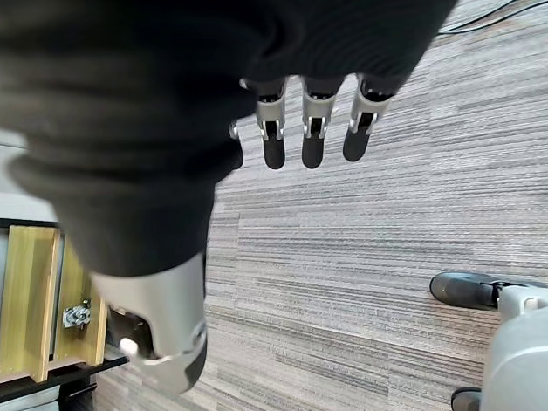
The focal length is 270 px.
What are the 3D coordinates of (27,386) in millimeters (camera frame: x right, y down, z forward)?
(-731, 536, 743)

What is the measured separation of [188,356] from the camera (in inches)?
2.95

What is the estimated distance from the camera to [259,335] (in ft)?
2.32

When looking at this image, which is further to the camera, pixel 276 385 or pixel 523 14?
pixel 276 385

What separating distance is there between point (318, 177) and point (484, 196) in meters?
0.32

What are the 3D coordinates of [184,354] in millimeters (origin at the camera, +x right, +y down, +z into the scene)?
(-25, 42, 74)

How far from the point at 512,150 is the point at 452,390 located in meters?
0.44

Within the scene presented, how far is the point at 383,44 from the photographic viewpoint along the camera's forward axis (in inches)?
2.60

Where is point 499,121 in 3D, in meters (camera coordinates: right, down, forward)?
(0.409, -0.152, 0.529)

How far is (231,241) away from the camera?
799 mm

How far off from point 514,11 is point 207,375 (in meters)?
1.10

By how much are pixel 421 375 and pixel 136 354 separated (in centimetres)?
62.4

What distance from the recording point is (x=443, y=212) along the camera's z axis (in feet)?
1.79

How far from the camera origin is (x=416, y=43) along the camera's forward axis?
0.07 metres

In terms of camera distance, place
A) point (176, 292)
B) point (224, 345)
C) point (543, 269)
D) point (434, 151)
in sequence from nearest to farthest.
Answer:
point (176, 292) < point (543, 269) < point (434, 151) < point (224, 345)

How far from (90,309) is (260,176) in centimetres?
83.4

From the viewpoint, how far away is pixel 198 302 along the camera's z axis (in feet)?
0.24

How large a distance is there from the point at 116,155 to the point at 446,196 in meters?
0.62

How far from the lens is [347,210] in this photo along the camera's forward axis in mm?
637

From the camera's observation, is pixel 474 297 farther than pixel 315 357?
No

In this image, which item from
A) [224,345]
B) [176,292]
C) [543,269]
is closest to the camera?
[176,292]

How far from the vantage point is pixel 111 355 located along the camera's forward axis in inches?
39.32

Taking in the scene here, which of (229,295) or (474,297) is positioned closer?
(474,297)
